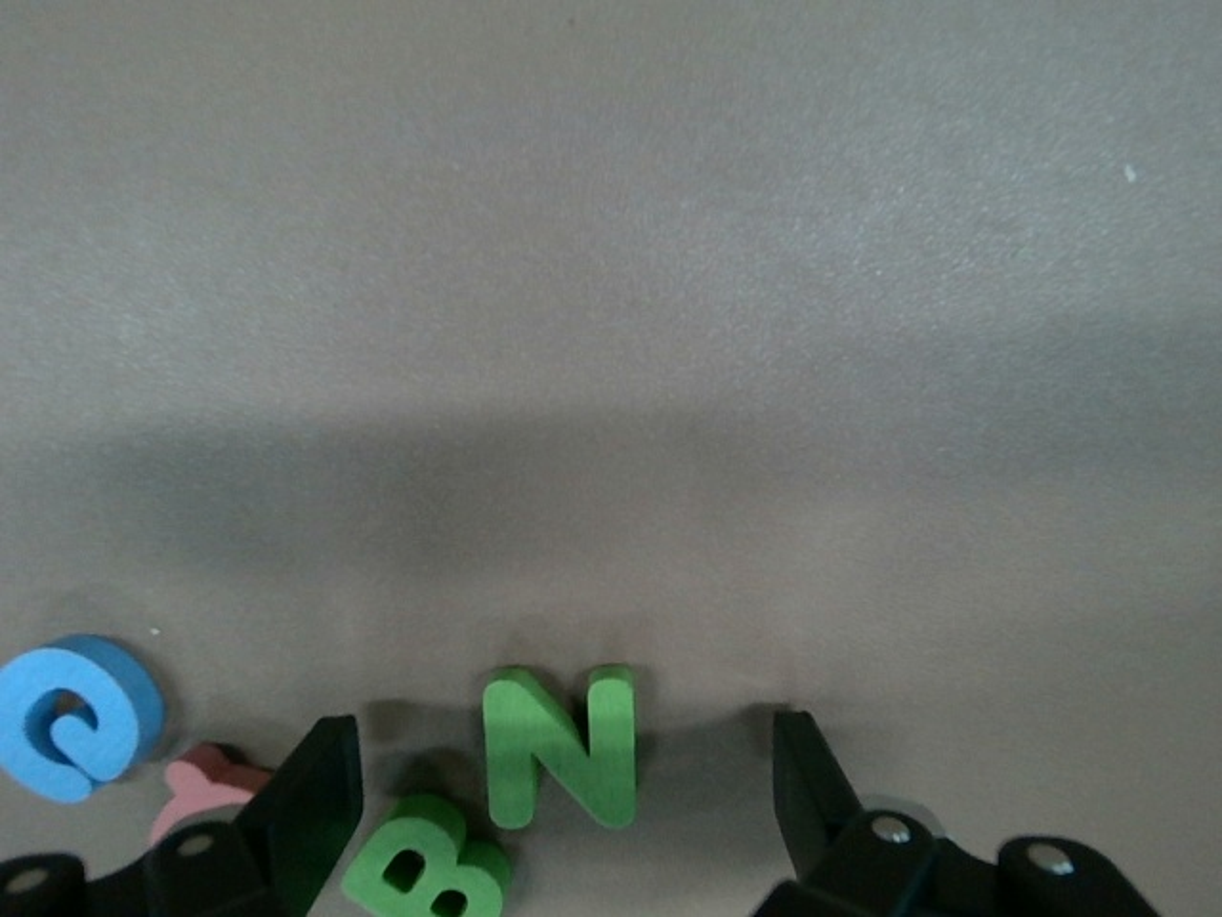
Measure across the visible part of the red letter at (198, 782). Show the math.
Real size ≈ 1.3 cm
Edge pixels: (186, 754), (210, 808)
Size in the image = √((210 − 186)² + (808 − 754)²) = 59 px
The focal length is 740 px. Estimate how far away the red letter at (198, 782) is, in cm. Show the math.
Depth = focal length × real size / size in the image = 740 × 1.3 / 59 = 16.3 cm
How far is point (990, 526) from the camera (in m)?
0.14
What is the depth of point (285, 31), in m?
0.14
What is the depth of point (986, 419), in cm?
14.1
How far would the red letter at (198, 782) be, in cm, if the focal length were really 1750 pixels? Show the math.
Depth = focal length × real size / size in the image = 1750 × 1.3 / 59 = 38.6 cm
